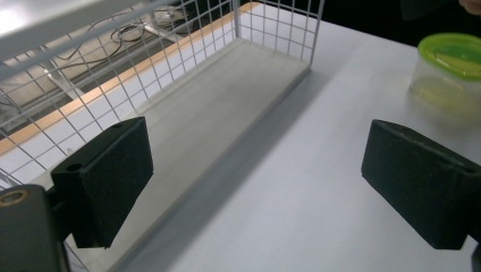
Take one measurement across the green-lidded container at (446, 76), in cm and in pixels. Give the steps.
Real span ≈ 10.7 cm
Edge pixels: (445, 33), (445, 109)
Span in pixels = 109 − 33 = 76 px
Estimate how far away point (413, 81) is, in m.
0.358
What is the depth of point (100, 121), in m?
0.343
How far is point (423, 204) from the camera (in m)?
0.071
